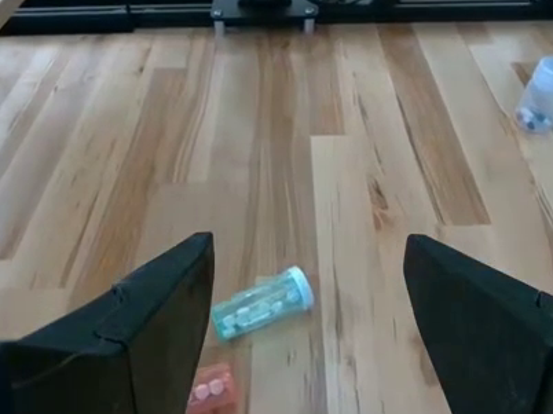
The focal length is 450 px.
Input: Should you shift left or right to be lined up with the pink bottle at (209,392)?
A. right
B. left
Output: B. left
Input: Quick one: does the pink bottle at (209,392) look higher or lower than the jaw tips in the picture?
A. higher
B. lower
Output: B. lower
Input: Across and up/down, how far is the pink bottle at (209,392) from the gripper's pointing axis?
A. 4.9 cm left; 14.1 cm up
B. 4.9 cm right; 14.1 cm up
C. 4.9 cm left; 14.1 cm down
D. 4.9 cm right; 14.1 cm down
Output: C. 4.9 cm left; 14.1 cm down
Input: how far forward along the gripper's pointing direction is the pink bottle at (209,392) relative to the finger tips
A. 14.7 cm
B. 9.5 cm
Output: B. 9.5 cm
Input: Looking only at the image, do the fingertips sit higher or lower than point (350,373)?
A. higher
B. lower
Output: A. higher
